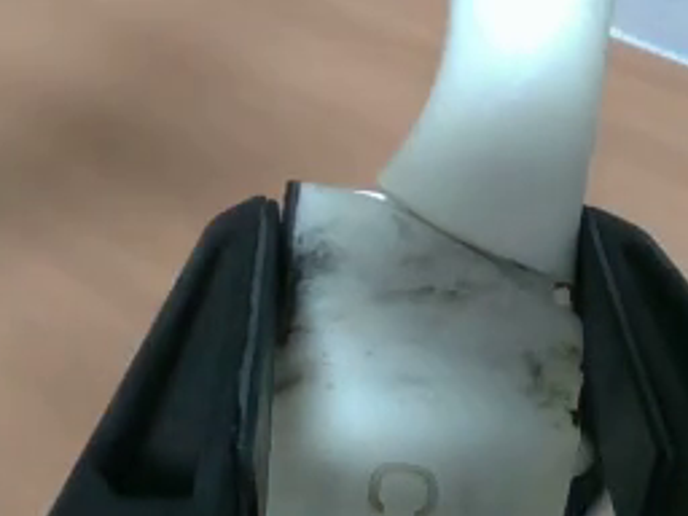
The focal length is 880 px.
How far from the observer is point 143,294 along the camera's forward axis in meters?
0.505

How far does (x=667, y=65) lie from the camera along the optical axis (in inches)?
25.47

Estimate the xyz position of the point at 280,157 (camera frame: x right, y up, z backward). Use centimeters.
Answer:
(-4.2, 6.8, -58.8)

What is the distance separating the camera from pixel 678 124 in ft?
1.981

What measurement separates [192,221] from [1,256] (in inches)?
4.49

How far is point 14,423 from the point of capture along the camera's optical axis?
0.447 meters

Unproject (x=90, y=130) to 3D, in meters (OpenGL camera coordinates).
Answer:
(-0.174, 0.088, -0.605)

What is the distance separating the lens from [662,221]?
54.2cm

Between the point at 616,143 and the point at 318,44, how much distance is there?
23.9cm

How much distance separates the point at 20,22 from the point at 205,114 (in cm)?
19.5

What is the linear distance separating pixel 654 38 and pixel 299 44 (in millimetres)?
268

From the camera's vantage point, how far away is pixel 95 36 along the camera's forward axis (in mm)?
684

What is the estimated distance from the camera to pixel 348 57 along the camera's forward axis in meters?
0.668

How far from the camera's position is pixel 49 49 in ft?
2.207

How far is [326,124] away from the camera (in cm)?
61.1

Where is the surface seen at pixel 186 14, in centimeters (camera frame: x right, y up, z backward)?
(-12.6, 19.6, -70.7)
